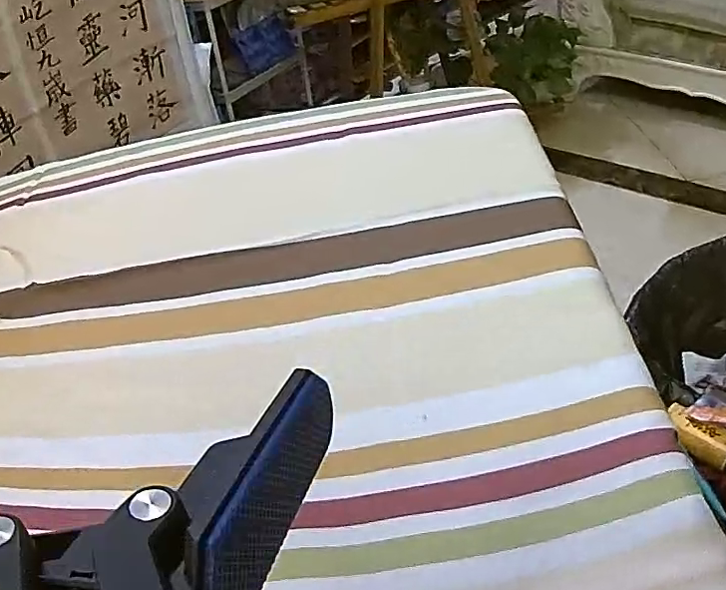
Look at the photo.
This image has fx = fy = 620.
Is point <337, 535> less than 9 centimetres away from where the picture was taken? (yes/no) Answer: No
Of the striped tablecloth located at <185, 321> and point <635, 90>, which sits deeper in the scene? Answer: Point <635, 90>
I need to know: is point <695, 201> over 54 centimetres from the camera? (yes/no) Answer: Yes
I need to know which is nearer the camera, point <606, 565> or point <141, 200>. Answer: Point <606, 565>
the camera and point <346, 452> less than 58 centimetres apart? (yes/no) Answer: Yes
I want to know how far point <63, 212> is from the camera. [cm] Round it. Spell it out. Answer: Forty-four centimetres
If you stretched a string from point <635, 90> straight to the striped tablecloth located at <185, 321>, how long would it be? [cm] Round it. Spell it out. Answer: One hundred seventy-three centimetres
